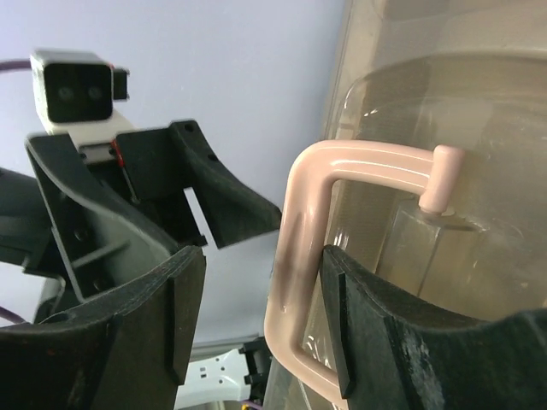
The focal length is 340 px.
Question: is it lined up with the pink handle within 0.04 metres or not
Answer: no

